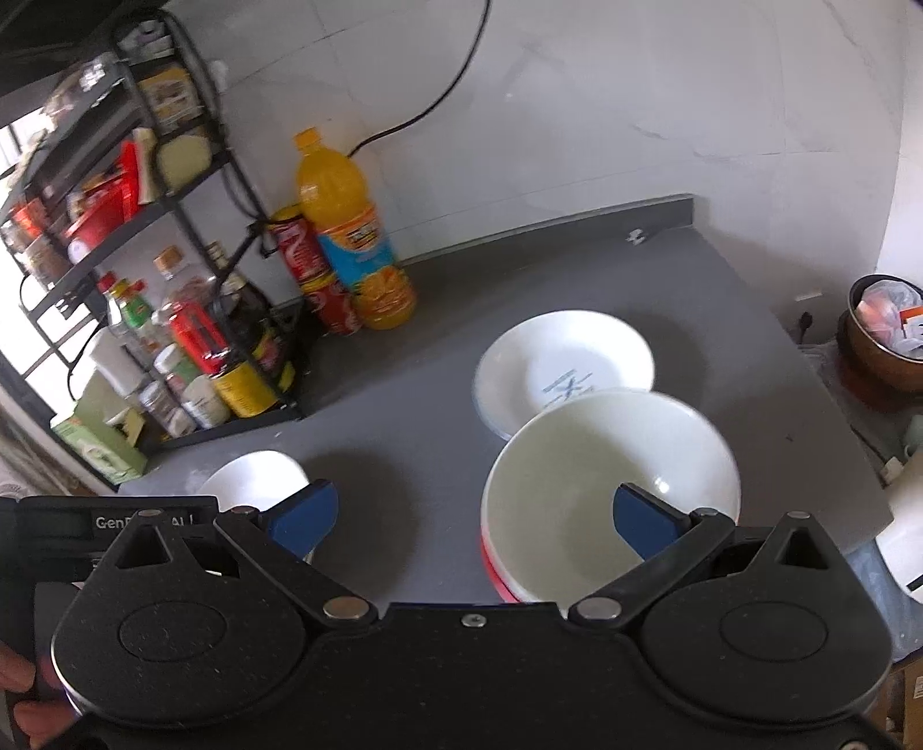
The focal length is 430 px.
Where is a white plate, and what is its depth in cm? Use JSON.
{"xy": [555, 357], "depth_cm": 45.5}
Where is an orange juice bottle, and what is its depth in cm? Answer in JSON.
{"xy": [338, 206], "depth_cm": 45.4}
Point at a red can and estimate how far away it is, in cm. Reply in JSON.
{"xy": [293, 232], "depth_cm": 49.8}
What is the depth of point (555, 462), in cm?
29.2
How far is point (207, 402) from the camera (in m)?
0.52
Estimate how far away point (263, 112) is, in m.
0.42
